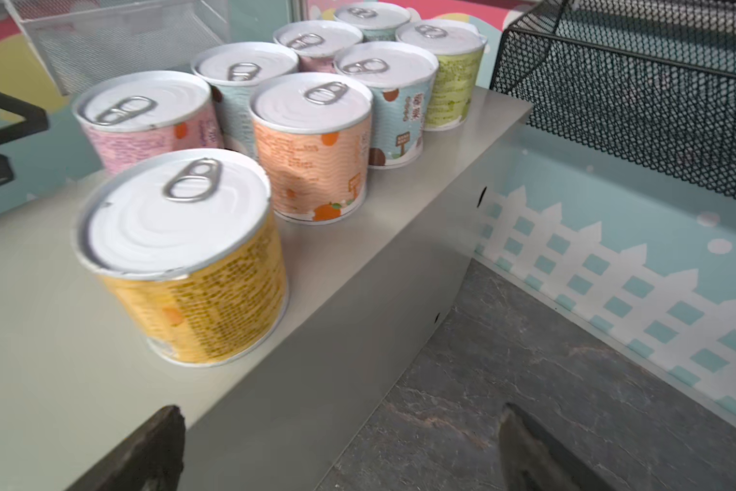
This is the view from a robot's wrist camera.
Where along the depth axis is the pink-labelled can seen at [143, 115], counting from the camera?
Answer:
The depth at the pink-labelled can seen at [143, 115] is 7.2 in.
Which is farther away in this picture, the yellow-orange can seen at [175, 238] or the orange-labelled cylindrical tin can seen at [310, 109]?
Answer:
Ranking the yellow-orange can seen at [175, 238] and the orange-labelled cylindrical tin can seen at [310, 109] by depth, the farther comes out as the orange-labelled cylindrical tin can.
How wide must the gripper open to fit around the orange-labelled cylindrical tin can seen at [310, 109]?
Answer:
The true width of the orange-labelled cylindrical tin can seen at [310, 109] is 2.6 in.
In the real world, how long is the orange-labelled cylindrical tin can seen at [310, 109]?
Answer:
The actual length of the orange-labelled cylindrical tin can seen at [310, 109] is close to 3.8 in.
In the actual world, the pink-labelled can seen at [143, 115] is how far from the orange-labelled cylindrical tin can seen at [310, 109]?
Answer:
The estimated distance from the orange-labelled cylindrical tin can seen at [310, 109] to the pink-labelled can seen at [143, 115] is 3.7 in.
